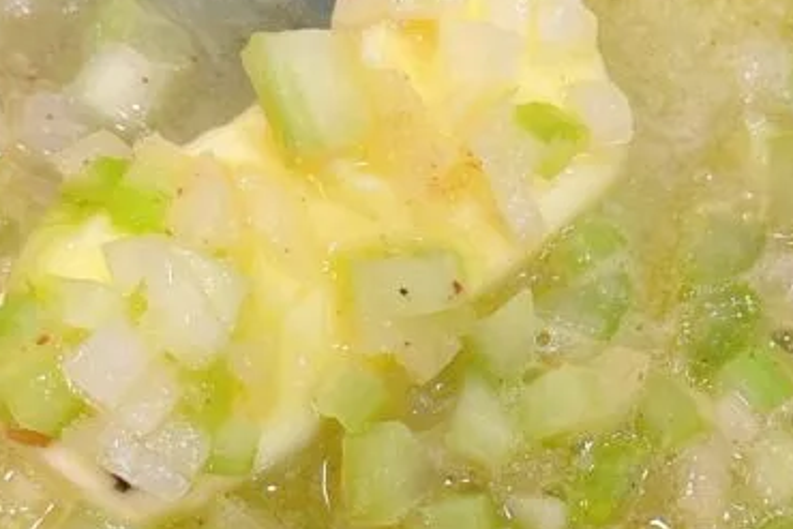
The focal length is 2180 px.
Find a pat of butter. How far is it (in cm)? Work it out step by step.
Location: (328, 217)
Opposite edges: (58, 448), (584, 5)
Size in the image = sqrt((584 - 58)**2 + (448 - 5)**2) = 688 px
Physical size ~ 6.6 cm
Depth = focal length * physical size / size in the image = 2180 * 6.6 / 688 = 20.9 cm
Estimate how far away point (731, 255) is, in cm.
21.7
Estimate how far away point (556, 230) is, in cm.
21.6
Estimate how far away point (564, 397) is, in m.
0.206
